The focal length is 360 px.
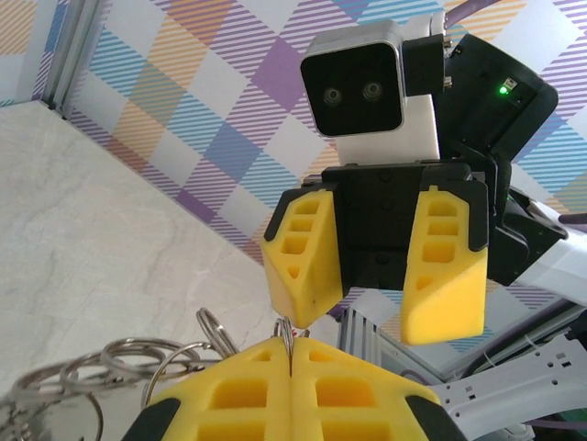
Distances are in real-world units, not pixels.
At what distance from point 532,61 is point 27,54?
794 millimetres

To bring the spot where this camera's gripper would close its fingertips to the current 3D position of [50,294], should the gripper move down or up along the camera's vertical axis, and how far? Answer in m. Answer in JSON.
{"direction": "down", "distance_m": 0.052}

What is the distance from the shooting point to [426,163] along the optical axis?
0.173 m

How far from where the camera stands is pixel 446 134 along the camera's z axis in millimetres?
221

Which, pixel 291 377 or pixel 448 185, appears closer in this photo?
pixel 291 377

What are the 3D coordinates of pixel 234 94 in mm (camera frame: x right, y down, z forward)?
(-96, -228, 643)

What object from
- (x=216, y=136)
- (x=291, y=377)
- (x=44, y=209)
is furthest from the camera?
(x=216, y=136)

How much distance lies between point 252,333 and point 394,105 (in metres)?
0.483

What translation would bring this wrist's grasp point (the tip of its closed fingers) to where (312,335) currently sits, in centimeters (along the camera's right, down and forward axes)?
(4.3, 17.5, 57.0)

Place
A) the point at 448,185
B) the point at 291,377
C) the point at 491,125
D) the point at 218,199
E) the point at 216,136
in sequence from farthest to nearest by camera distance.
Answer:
1. the point at 218,199
2. the point at 216,136
3. the point at 491,125
4. the point at 448,185
5. the point at 291,377

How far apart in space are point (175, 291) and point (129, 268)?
7.4 centimetres

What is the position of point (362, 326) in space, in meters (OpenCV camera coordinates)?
(0.160, 0.225, 0.773)

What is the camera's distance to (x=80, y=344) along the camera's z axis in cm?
40.9

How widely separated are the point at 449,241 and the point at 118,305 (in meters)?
0.454

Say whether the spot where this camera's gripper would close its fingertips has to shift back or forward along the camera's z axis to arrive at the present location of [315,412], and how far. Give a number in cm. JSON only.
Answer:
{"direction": "back", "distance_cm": 3.4}

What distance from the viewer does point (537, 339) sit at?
2.303 ft

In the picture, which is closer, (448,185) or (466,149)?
(448,185)

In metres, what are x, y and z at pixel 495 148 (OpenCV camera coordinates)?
(0.132, -0.047, 0.227)

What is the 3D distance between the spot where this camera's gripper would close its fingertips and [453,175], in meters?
0.110

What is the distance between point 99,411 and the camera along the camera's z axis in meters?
0.368

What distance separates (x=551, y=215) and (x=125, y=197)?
588 millimetres

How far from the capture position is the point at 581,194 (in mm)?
603

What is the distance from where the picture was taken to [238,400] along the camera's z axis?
0.072m

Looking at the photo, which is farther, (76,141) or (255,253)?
(255,253)

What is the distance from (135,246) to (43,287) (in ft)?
0.470

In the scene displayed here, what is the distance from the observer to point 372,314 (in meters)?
0.794

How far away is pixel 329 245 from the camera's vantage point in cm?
16.4
